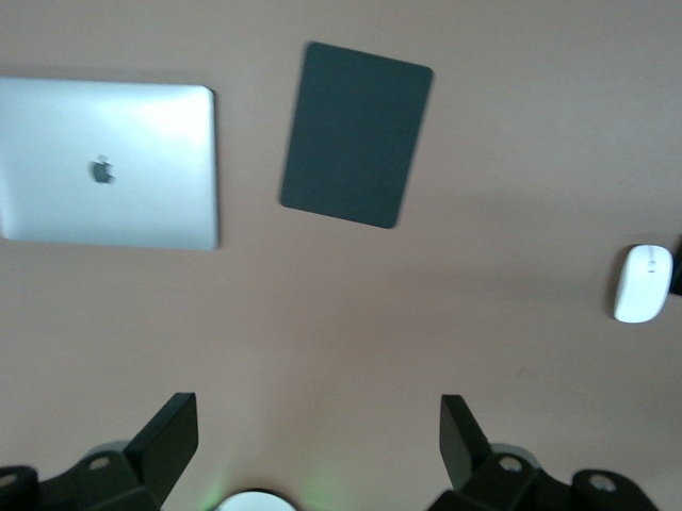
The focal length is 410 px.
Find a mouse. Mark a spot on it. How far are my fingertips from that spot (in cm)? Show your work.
Where the fingertips would meet: pixel (318, 416), depth ≈ 16.4 cm
Mouse: pixel (647, 268), depth ≈ 54.9 cm
Forward = object depth − fingertip depth = 54.9 − 16.4 = 38.5 cm
Right of the fingertips ≈ 41.7 cm
Down from the fingertips ≈ -5.1 cm
Total distance = √(forward² + right² + down²) = √(38.5² + 41.7² + (-5.1)²) = 57.0 cm
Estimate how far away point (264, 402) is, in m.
0.642
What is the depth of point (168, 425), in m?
0.126
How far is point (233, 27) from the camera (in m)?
0.502
